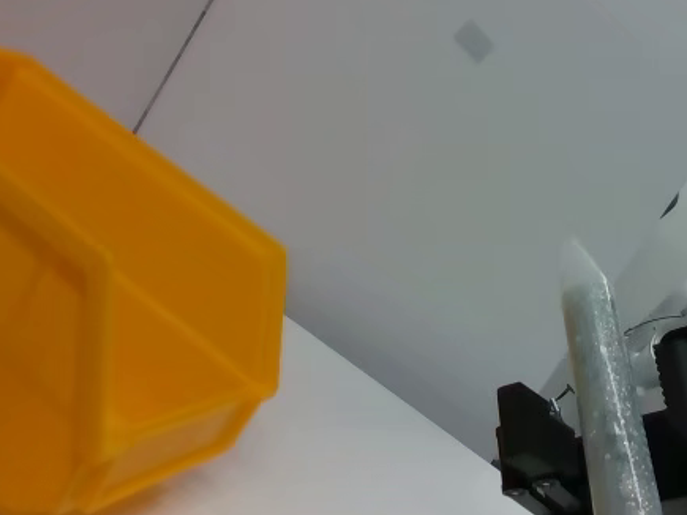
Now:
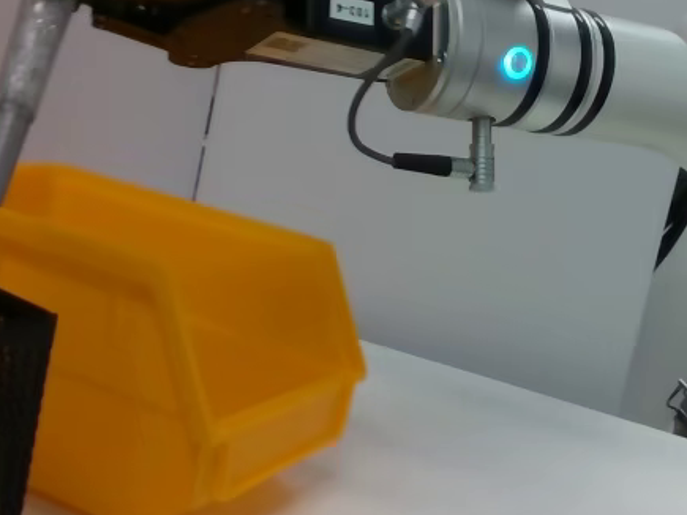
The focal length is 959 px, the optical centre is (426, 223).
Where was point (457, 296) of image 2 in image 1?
[383, 293]
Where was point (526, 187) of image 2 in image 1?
[488, 213]
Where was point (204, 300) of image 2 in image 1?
[134, 258]
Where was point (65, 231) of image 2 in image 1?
[13, 178]
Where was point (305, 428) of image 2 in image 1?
[197, 440]
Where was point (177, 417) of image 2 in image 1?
[70, 417]
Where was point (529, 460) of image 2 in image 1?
[403, 504]
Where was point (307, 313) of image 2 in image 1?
[237, 312]
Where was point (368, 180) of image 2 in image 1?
[335, 150]
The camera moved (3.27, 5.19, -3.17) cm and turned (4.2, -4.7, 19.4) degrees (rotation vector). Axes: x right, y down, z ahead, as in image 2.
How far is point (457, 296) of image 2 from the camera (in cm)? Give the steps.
Same point in image 1: (383, 293)
Lens distortion: small
Corrected for the turn = (383, 293) rotated by (-4.2, 4.7, -19.4) degrees = (498, 360)
Parallax in y = 360 - 296 = 64 px
Pixels from centre = 360 - 223 = 137 px
Depth = (focal length * move down - pixels from centre * move ahead) / parallax = (959 * 5.19 - 137 * (-3.17)) / 64 = (4977.21 - (-434.29)) / 64 = 5411.5 / 64 = 84.6 cm
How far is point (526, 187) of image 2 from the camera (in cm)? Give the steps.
Same point in image 1: (488, 213)
Lens distortion: small
Corrected for the turn = (488, 213) rotated by (-4.2, 4.7, -19.4) degrees = (571, 249)
Parallax in y = 249 - 187 = 62 px
Pixels from centre = 249 - 223 = 26 px
Depth = (focal length * move down - pixels from centre * move ahead) / parallax = (959 * 5.19 - 26 * (-3.17)) / 62 = (4977.21 - (-82.42)) / 62 = 5059.63 / 62 = 81.6 cm
